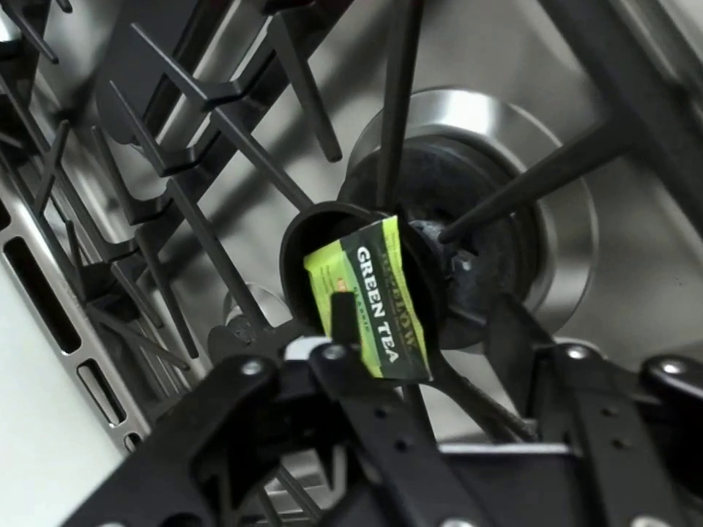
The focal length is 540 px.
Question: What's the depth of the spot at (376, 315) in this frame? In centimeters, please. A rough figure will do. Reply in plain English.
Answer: The spot at (376, 315) appears at a camera distance of 23 centimeters.

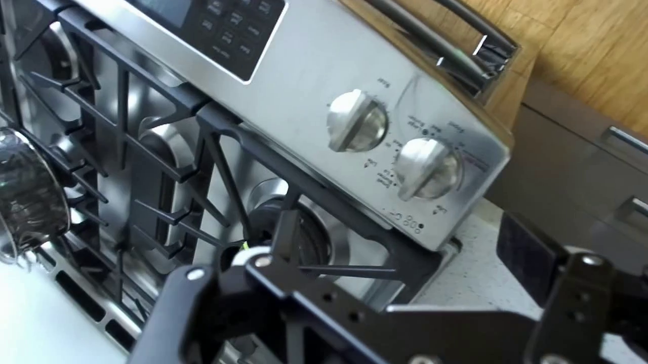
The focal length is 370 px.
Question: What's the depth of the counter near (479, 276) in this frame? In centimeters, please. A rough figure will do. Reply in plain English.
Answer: The counter near (479, 276) appears at a camera distance of 34 centimeters.

